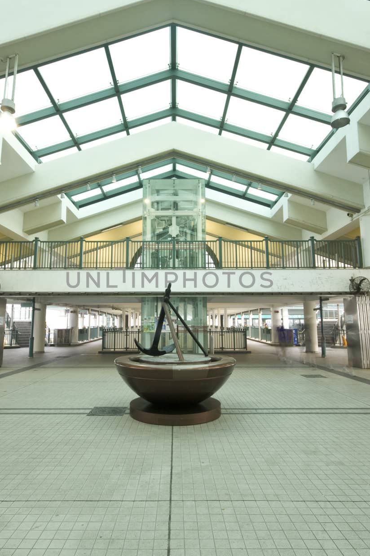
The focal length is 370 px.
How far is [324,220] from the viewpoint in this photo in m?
17.8

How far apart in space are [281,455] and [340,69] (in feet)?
26.6

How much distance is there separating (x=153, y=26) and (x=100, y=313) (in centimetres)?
3419

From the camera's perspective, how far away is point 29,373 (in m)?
12.0

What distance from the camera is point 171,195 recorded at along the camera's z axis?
1781 centimetres

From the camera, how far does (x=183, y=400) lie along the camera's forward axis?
237 inches

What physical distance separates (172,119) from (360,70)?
31.5ft

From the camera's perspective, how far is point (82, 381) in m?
10.4

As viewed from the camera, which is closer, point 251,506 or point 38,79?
point 251,506

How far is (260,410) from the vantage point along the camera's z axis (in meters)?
7.12

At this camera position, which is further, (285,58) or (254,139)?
(254,139)

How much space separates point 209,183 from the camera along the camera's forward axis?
2110 centimetres

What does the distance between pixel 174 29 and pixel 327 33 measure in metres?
5.04

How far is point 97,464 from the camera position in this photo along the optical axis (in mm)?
4274

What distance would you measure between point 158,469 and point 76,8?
9.26 m

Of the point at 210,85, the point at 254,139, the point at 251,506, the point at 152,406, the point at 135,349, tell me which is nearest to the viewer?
the point at 251,506

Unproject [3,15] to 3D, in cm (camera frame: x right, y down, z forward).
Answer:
(-400, -575, 791)

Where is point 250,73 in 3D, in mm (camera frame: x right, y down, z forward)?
(2084, -6491, 11858)

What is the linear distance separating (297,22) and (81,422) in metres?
9.23

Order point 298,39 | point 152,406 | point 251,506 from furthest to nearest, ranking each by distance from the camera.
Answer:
1. point 298,39
2. point 152,406
3. point 251,506

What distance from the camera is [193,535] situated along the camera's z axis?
289cm

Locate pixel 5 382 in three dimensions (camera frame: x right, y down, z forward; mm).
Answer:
(-5043, 2929, 10093)
